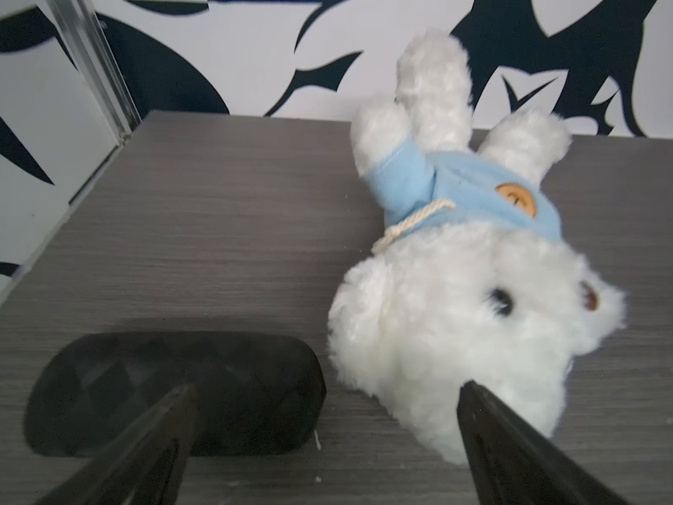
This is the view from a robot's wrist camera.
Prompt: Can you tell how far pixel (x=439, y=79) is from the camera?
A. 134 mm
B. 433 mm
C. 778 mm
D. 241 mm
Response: D

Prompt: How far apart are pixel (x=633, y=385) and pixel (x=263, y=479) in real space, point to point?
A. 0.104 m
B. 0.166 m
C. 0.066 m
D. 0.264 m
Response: D

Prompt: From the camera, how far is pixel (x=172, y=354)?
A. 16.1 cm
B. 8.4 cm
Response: A

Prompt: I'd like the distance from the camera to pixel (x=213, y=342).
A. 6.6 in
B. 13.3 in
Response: A

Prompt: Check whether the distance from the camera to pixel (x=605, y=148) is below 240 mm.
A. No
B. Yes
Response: A

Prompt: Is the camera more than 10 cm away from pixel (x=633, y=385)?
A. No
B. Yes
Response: B

